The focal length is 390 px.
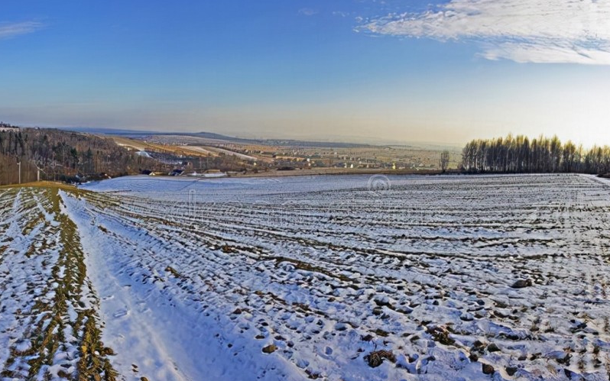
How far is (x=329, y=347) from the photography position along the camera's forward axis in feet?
27.2

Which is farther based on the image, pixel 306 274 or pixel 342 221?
pixel 342 221

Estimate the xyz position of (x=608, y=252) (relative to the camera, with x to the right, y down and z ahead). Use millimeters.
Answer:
(11456, 2350, 14347)

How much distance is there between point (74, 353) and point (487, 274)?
11.3 metres

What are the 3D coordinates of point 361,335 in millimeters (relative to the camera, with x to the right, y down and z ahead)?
(1261, 3248, 8613)

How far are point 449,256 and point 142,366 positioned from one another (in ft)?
36.2

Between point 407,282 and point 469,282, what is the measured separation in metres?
1.81

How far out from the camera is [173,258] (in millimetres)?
16470

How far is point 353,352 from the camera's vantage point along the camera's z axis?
8.03 meters

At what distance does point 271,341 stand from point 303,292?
293cm

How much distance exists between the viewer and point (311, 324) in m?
9.41

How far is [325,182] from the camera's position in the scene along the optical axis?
7772 cm

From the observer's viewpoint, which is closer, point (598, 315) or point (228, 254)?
point (598, 315)

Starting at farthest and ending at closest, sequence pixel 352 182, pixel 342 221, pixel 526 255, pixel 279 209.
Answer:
pixel 352 182 → pixel 279 209 → pixel 342 221 → pixel 526 255

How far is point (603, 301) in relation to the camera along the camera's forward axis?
955 cm

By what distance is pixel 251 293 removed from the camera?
11.8 meters

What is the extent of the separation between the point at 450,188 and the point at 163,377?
157 ft

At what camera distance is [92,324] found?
9.83 m

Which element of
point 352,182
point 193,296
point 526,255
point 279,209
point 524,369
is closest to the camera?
point 524,369

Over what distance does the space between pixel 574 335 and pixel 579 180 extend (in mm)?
67342

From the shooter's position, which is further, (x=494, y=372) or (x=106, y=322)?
(x=106, y=322)

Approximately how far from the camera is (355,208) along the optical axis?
30.6m

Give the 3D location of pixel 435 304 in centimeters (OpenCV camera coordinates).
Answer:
(340, 297, 999)
